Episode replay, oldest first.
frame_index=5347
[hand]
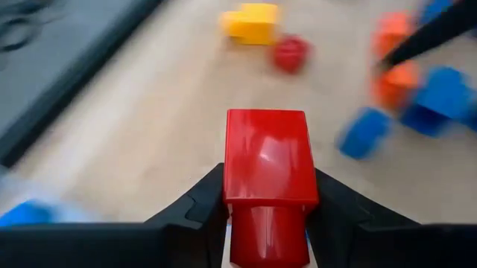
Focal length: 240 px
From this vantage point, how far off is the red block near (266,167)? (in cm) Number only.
8.4
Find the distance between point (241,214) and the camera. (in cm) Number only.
8.1
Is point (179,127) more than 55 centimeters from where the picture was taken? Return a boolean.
False
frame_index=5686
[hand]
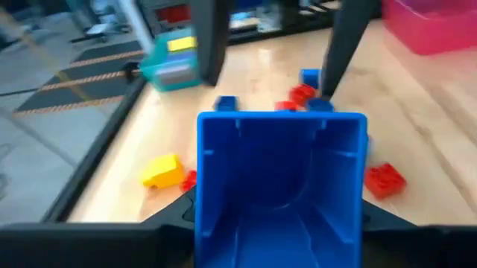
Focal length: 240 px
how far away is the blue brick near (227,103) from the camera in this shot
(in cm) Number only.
41.8
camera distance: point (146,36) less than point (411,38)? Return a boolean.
False
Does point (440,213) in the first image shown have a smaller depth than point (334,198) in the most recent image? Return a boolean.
False
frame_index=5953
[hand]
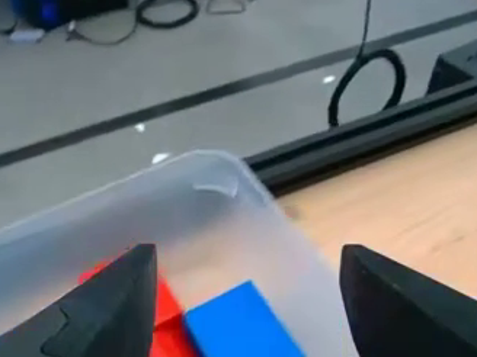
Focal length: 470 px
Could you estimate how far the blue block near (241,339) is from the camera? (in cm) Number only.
17.1
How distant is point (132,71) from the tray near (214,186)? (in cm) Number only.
175.5
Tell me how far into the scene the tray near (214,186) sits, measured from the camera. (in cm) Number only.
20.3
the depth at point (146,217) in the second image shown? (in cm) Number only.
31.3
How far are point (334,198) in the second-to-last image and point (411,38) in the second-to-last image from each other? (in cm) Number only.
51.0
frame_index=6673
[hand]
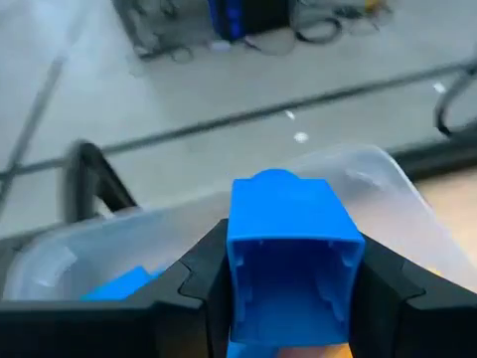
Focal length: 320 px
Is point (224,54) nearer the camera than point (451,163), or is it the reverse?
point (451,163)
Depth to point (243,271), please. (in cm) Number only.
8.3
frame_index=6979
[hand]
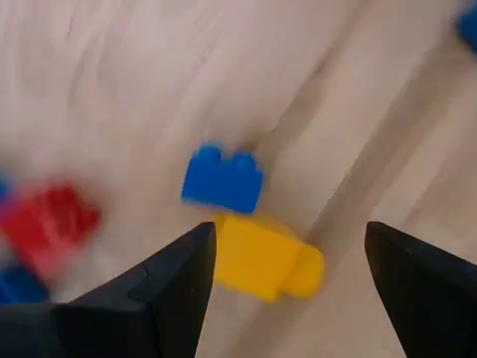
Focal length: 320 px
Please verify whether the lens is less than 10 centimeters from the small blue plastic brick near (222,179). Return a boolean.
False
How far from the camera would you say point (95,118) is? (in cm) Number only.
15.6
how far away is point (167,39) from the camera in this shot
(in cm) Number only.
15.2
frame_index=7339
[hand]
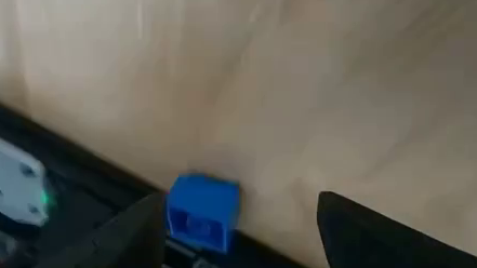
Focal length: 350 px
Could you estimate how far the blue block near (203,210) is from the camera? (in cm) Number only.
16.6
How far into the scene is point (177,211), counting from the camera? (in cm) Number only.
16.9
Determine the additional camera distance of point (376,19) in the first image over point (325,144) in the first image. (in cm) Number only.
6.8
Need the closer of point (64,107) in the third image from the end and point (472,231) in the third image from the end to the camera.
point (472,231) in the third image from the end
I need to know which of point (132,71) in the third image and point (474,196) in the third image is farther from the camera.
point (132,71) in the third image
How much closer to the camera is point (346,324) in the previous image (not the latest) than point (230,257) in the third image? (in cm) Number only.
4.7
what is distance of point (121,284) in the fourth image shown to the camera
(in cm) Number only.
17.0
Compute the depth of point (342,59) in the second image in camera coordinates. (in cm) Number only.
8.1
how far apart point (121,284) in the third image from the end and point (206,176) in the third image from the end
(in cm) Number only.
126.8
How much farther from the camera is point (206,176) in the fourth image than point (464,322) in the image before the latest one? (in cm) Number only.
137.7
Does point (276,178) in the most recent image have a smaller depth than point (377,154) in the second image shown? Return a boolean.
True
